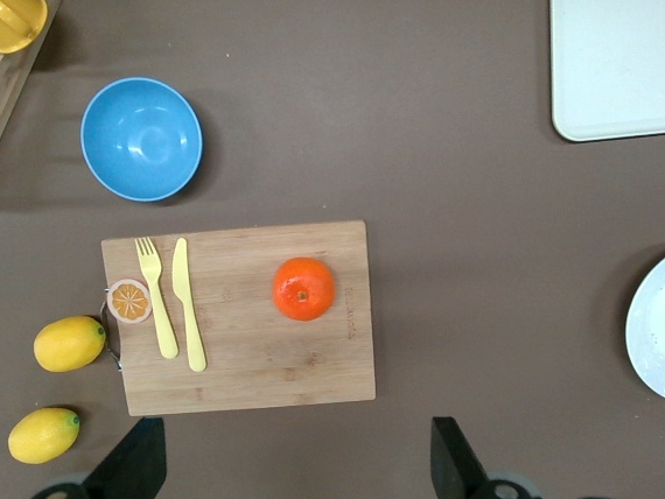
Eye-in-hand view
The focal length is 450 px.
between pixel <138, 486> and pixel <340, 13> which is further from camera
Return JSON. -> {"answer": "pixel <340, 13>"}
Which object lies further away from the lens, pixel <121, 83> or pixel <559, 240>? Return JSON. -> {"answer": "pixel <559, 240>"}
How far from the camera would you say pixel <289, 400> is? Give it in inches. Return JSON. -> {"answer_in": 23.4}
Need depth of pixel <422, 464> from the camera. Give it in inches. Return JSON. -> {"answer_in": 24.5}
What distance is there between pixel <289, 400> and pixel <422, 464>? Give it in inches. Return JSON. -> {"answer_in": 8.2}
